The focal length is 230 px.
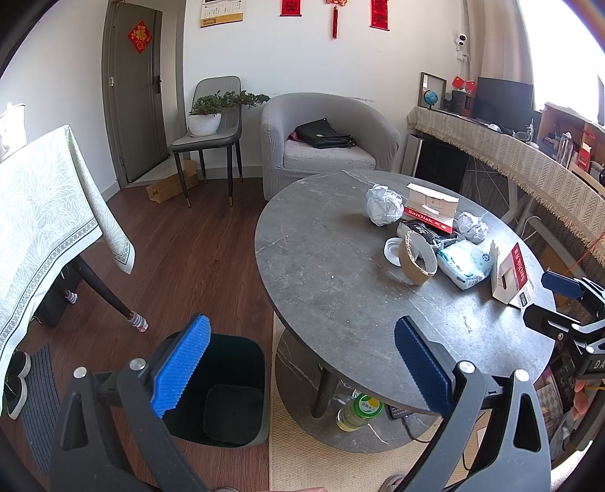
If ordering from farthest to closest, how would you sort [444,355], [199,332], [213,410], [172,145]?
[172,145] → [213,410] → [199,332] → [444,355]

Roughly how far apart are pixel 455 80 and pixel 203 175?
2179 millimetres

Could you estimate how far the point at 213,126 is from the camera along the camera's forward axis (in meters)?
1.214

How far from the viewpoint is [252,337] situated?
2.362ft

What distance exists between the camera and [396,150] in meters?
1.035

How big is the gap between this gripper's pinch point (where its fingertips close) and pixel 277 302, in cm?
7.0

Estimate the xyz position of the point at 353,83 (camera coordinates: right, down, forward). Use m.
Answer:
(0.376, -1.188, 1.307)

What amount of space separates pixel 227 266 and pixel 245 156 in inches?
40.86

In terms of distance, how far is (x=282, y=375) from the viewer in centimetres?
50.3

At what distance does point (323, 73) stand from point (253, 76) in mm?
487

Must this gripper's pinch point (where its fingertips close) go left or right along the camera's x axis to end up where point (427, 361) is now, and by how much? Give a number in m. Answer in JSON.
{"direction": "right", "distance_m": 0.048}

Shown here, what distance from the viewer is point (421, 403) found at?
12.4 cm

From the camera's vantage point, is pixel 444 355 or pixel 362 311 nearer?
pixel 444 355

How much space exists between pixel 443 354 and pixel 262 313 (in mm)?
775

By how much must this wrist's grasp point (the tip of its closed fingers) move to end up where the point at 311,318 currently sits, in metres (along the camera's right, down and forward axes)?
(0.009, 0.021, 0.055)

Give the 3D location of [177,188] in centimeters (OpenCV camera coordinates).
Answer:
(-91.1, -46.6, 151.5)

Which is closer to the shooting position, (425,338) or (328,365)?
(425,338)

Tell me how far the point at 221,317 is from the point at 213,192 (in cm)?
107.3

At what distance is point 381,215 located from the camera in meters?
0.283

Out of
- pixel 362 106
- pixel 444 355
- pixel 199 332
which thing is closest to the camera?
pixel 444 355

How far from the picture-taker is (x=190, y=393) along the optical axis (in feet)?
1.505

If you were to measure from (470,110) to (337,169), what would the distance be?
131.0cm

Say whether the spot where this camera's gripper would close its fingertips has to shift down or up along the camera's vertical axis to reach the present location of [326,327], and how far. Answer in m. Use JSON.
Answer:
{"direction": "down", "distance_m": 0.026}

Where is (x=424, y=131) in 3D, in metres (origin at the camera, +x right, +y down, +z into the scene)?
(0.876, -0.843, 1.308)

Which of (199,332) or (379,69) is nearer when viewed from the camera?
(199,332)

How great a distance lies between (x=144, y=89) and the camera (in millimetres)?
1585

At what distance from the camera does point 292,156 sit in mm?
1061
